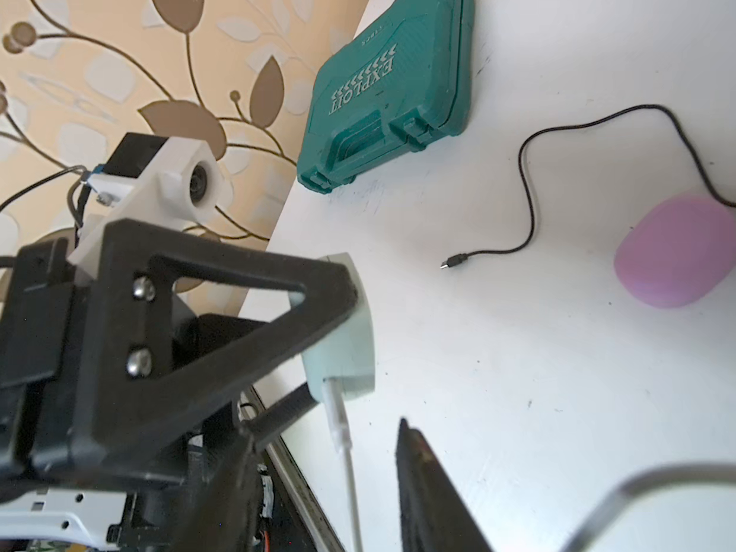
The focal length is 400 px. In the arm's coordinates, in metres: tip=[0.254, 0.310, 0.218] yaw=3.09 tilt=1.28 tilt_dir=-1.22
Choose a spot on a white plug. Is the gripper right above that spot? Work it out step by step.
White plug: pixel (336, 413)
Spot straight below the gripper: (652, 501)
Error right in the image: about -0.024 m
Error up in the image: about 0.016 m
Image right, in the arm's axes = (cos(yaw), sin(yaw)) = (cos(3.09), sin(3.09)) = (-0.999, 0.052)
Image up, in the arm's axes = (-sin(yaw), cos(yaw)) = (-0.052, -0.999)
Move = error right * image right + error up * image up = -0.024 * (-0.999, 0.052) + 0.016 * (-0.052, -0.999) = (0.023, -0.017) m
Goal = tip + move = (0.254, 0.310) + (0.023, -0.017) = (0.277, 0.293) m
Length of the move = sqrt(0.023^2 + (-0.017)^2) = 0.029 m
Lined up (within 0.02 m)? 0.029 >= 0.02, so no
